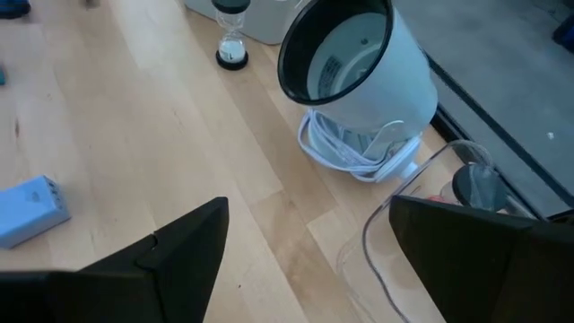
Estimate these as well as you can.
Would a rightward sideways sweep of the gripper, in the camera's view, be the direction that could clip the dark round cap located at (477, 179)? yes
If this photo were printed across a two-page spread, which page would the pale-blue block located at (32, 205) be on, right or left? left
Is the gripper's horizontal pixel coordinate larger or smaller than the pale-blue block located at (32, 205)'s, when x is measured from the right edge of the camera image? smaller
To push the dark round cap located at (477, 179) away from the gripper, which side of it should your hand go on, left or right, as seen from the camera? left
